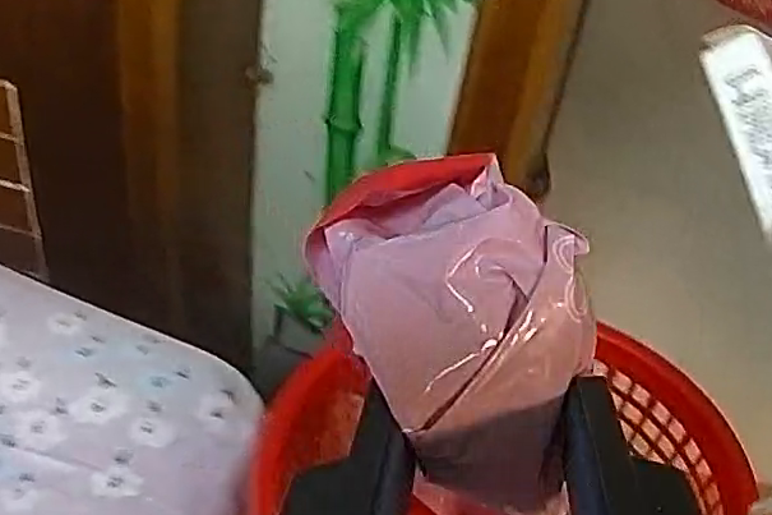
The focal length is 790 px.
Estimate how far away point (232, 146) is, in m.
0.682
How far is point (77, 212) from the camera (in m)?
0.625
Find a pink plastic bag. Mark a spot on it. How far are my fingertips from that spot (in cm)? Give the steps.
Where the fingertips would meet: pixel (488, 403), depth: about 13.1 cm
Pink plastic bag: pixel (456, 290), depth: about 11.2 cm
Ahead = object depth - fingertip depth = 11.2 - 13.1 = -1.9 cm
Right of the fingertips: about -0.5 cm
Down from the fingertips: about -2.2 cm
Straight-line distance = sqrt(ahead^2 + right^2 + down^2) = sqrt((-1.9)^2 + (-0.5)^2 + (-2.2)^2) = 2.9 cm
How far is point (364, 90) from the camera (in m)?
0.667
